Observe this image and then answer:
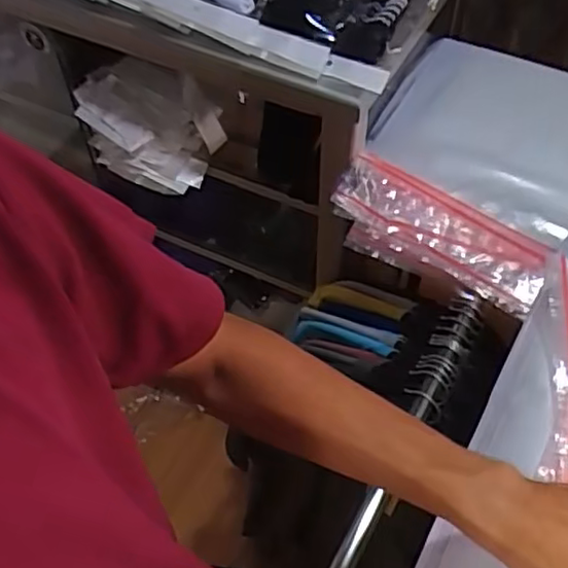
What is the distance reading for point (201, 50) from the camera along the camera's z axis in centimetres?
82.7

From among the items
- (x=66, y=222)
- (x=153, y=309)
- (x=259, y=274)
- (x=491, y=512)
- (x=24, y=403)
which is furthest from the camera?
(x=259, y=274)

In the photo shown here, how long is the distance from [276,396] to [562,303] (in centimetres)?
27.3

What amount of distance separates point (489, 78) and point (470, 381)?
1.415 feet

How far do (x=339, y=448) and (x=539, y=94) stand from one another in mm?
672

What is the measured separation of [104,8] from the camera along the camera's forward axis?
2.808ft

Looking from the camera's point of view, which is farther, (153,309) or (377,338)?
(377,338)

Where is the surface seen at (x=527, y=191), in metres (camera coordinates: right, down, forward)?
(0.285, -0.107, 0.787)

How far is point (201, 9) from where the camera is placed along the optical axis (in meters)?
0.791

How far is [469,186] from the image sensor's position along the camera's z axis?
31.93 inches

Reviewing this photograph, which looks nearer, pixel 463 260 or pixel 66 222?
pixel 66 222

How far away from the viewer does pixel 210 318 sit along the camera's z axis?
387 mm

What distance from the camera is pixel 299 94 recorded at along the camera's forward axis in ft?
2.658

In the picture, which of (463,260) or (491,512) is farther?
(463,260)

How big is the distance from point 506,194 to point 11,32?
688mm

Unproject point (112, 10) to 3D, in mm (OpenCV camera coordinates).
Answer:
(-207, -331, 856)

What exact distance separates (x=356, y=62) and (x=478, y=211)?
0.722 ft

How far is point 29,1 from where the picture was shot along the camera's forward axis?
35.53 inches

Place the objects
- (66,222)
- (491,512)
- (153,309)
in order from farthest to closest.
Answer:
(491,512) > (153,309) > (66,222)

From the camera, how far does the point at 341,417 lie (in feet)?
1.469

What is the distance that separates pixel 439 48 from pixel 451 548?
68.8 cm

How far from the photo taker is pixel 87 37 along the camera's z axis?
890mm

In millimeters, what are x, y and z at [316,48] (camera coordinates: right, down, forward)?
(38, -264, 777)
